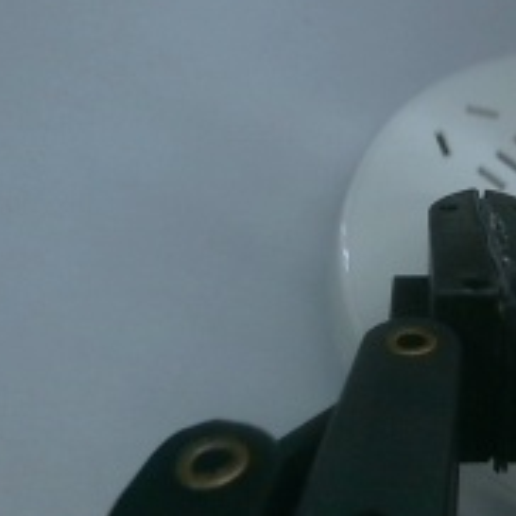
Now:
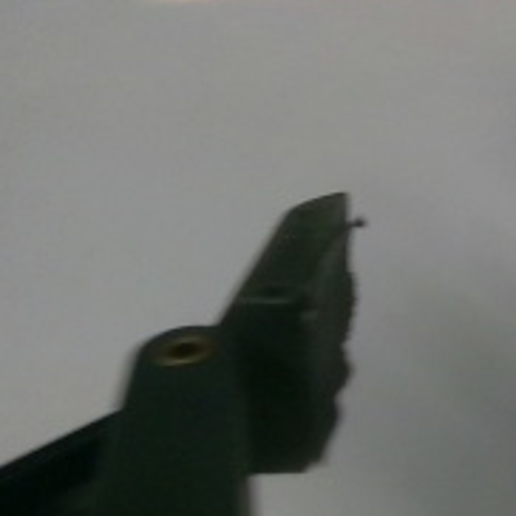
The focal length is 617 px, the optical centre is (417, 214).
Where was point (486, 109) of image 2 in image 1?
out of view
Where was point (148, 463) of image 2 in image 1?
on the gripper
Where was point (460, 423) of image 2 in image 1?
[219, 375]
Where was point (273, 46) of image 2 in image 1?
out of view
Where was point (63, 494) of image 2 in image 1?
on the gripper
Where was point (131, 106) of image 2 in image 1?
out of view
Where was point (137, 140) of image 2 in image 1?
out of view
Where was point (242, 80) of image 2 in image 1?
out of view
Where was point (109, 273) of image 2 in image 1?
out of view
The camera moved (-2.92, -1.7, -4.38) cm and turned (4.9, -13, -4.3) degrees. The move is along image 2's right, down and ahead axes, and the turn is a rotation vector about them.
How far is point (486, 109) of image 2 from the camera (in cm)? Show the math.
Same point in image 1: out of view, so can't triangulate
Depth by eye ≈ 27.0 cm
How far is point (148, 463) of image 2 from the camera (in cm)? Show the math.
Same point in image 1: it moves with the camera, so can't triangulate
Depth by eye ≈ 5.4 cm
